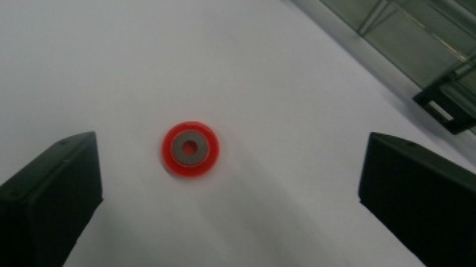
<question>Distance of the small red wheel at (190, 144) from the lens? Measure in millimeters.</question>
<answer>~149mm</answer>
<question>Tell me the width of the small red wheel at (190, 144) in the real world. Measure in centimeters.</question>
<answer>~2.8cm</answer>
